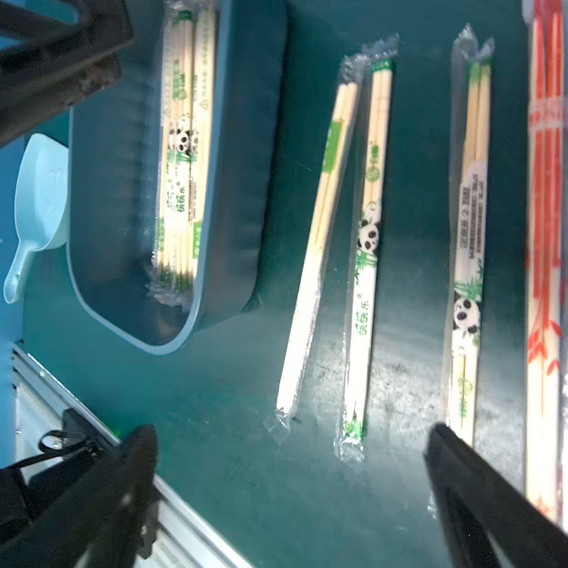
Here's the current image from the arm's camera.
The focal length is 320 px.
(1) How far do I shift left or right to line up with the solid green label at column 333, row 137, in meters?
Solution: 0.028 m to the right.
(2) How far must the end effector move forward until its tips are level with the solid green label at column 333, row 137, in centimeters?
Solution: 13.9 cm.
